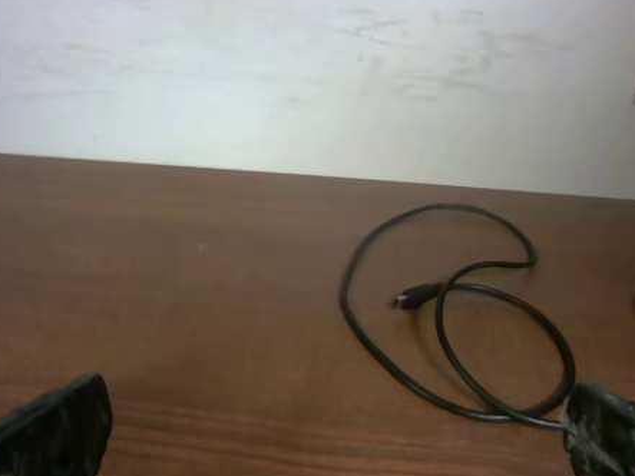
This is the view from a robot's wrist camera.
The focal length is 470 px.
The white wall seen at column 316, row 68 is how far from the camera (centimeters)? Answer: approx. 56.1 centimeters
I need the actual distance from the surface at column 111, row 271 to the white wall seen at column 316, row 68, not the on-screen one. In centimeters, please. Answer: approx. 32.7 centimeters
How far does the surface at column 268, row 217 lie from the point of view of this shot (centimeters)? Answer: approx. 52.7 centimeters
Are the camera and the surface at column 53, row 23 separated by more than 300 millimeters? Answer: yep
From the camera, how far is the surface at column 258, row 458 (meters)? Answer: approx. 0.271 meters
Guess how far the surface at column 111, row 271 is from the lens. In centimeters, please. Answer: approx. 42.8 centimeters
